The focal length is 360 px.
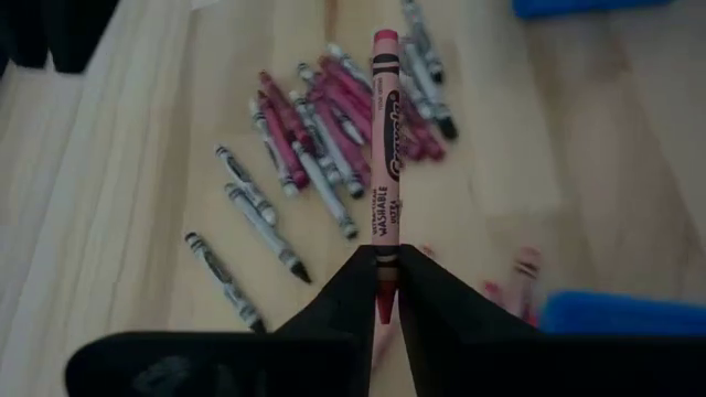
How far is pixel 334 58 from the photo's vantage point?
0.260 metres

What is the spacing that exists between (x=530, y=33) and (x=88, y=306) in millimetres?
354

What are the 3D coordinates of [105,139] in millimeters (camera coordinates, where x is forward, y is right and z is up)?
(310, -219, 54)

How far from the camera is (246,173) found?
252 millimetres

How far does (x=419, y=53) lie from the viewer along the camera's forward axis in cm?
23.9

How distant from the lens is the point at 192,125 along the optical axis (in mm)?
284

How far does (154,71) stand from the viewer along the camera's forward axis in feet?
1.058

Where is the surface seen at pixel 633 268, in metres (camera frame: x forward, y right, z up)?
(0.168, 0.132, -0.032)

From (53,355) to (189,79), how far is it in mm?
230

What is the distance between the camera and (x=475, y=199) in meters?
0.201

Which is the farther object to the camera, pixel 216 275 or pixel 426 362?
pixel 216 275

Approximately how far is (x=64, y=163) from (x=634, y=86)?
432 millimetres

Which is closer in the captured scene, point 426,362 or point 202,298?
point 426,362

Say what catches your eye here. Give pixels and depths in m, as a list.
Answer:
- maroon-red crayon [386,165]: 0.106 m

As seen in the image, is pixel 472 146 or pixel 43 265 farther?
pixel 43 265

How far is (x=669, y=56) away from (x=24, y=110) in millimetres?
539

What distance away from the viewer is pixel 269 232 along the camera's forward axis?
0.228m

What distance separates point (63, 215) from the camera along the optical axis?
291mm
